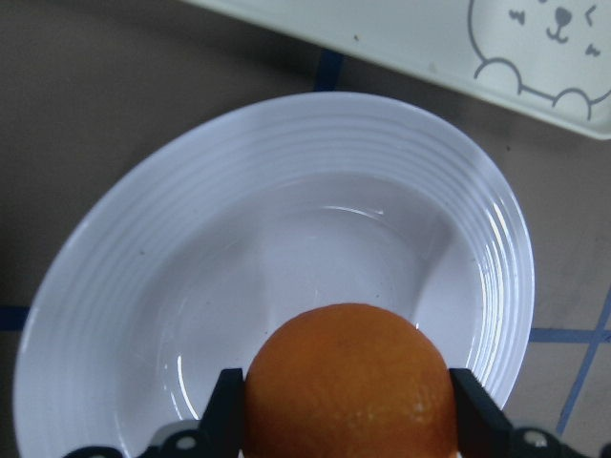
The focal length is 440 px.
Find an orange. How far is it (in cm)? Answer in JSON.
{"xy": [347, 382], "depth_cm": 13.3}
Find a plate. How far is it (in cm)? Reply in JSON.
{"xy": [300, 202], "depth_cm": 17.8}
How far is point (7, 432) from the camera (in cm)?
16.6
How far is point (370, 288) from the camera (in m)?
0.206
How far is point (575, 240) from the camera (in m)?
0.259
